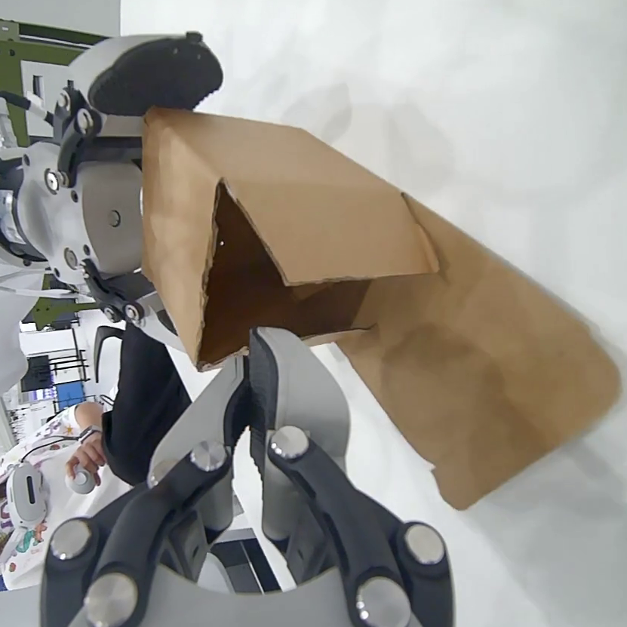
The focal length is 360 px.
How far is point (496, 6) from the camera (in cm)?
10.0
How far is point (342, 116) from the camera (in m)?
0.164
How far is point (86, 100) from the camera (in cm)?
13.2
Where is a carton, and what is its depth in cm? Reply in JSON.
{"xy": [261, 226], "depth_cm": 10.6}
